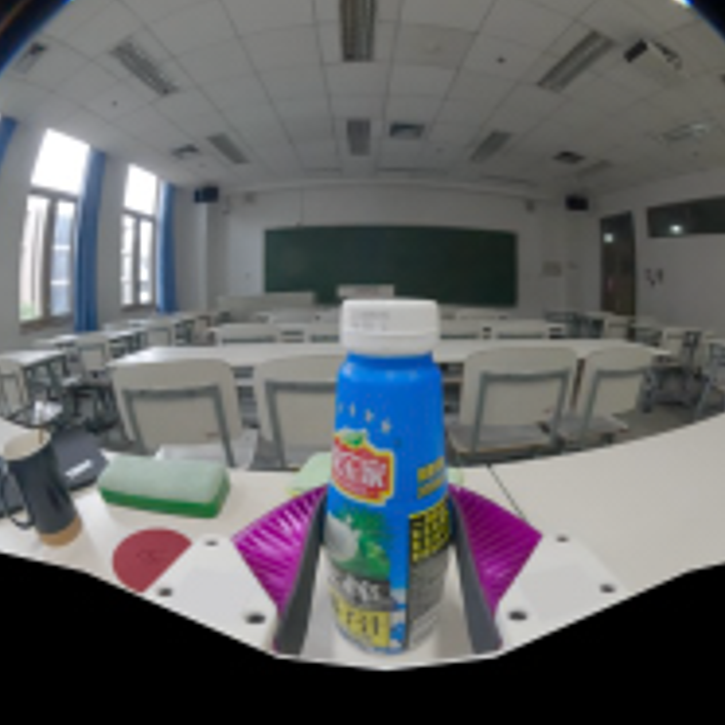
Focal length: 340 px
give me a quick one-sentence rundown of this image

A gripper with purple ribbed fingers is around a blue drink bottle on a white desk, with an empty classroom behind it.

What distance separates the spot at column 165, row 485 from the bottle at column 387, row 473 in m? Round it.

~0.3 metres

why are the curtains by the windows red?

They aren't red, the curtains are blue.

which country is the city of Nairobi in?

Kenya

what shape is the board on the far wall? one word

Rectangular

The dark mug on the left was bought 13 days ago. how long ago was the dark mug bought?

It was bought 13 days ago.

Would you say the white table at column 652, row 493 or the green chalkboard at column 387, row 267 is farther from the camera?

I'd go with the green chalkboard.

